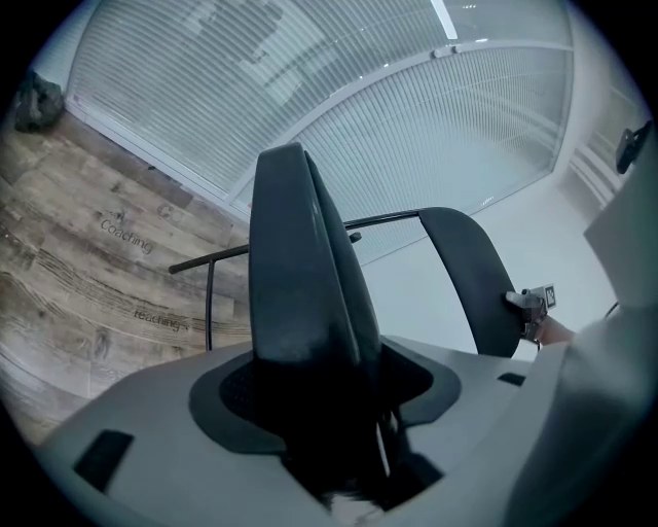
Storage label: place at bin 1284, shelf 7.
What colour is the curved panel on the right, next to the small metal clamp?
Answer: Dark grey or black
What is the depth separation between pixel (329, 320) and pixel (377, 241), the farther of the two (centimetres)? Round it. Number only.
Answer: 104
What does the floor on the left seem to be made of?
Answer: Wood or wood-look planks
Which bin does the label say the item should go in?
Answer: The label says it should go in bin 1284.
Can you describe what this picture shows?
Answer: A fisheye view past a pale device with a tall dark upright part in the middle shows a room with ribbed, see-through panels, a white surface and a brown plank-patterned floor with words on it.
